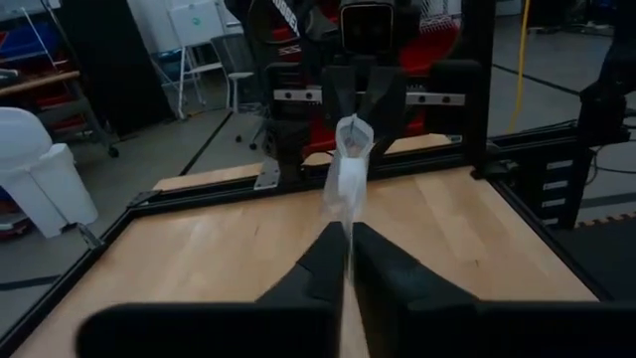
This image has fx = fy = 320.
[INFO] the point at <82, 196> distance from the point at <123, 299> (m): 2.45
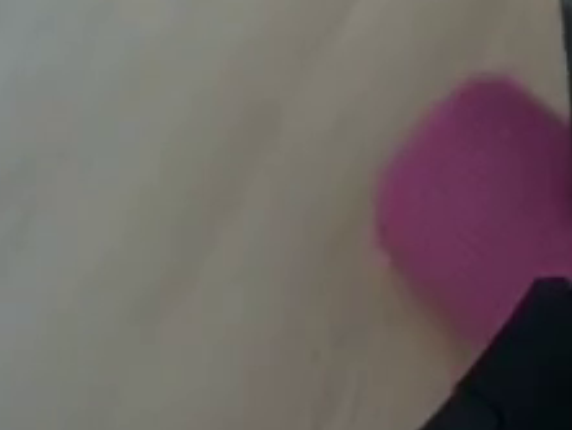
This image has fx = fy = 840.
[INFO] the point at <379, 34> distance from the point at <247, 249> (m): 0.07
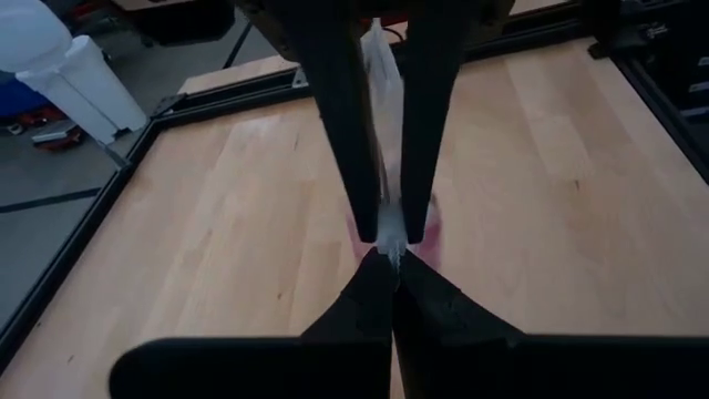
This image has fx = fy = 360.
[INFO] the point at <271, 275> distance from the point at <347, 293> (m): 0.32
